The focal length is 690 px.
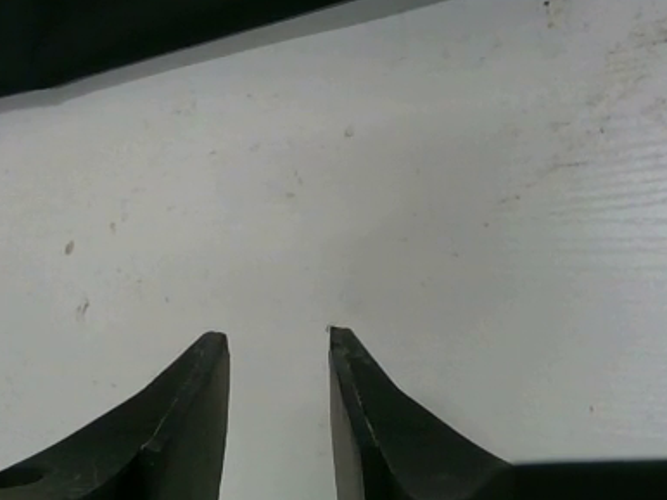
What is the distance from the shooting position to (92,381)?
0.844 feet

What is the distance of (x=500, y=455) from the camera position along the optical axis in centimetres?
18.7

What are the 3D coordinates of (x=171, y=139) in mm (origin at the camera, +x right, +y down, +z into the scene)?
(-62, -42, 258)

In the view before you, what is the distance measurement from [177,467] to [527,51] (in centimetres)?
16.3

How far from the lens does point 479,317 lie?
195 millimetres

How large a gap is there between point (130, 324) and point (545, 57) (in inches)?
6.65

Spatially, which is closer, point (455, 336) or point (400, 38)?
point (455, 336)

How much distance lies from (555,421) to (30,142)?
0.24m

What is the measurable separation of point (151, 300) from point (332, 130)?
9.2 cm

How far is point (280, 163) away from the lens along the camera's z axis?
0.23m

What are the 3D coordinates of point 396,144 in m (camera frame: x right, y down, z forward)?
(0.020, -0.033, 0.216)

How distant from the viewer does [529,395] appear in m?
0.19

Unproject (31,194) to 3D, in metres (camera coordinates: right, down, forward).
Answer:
(-0.131, -0.024, 0.291)

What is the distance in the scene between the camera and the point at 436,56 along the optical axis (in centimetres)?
21.4

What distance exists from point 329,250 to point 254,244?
0.03 metres

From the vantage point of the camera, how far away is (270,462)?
0.714 feet

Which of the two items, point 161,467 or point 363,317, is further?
point 363,317

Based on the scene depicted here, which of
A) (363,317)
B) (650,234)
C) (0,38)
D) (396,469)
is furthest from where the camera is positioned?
(0,38)

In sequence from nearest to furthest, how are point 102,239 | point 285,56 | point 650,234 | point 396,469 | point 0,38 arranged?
point 396,469 → point 650,234 → point 285,56 → point 102,239 → point 0,38

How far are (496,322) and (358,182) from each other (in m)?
0.06

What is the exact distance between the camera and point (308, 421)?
21.4 centimetres

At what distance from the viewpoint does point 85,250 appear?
27.0cm

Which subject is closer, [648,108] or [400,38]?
[648,108]
